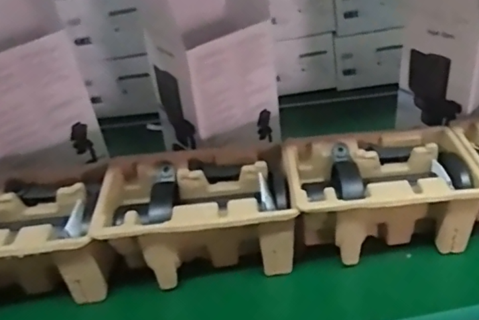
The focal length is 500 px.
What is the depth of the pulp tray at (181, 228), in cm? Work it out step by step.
Endpoints: (92, 236), (296, 210)
Physical size ≈ 25.5 cm
Size in pixels = √((296 − 92)² + (236 − 210)²) = 206 px
Distance = focal length × physical size ÷ size in pixels = 500 × 25.5 ÷ 206 = 61.9 cm
